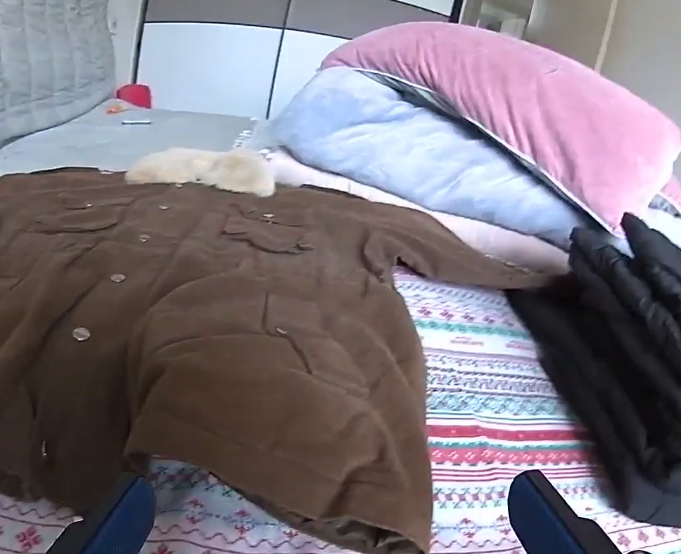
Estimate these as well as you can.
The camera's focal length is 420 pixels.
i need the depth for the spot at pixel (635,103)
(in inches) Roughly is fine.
25
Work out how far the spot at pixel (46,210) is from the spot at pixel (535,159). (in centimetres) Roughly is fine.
75
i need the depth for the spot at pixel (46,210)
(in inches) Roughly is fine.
20
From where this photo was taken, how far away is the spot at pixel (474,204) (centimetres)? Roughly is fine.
69
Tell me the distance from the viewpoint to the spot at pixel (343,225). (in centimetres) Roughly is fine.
63
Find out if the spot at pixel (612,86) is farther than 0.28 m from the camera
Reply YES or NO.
YES.
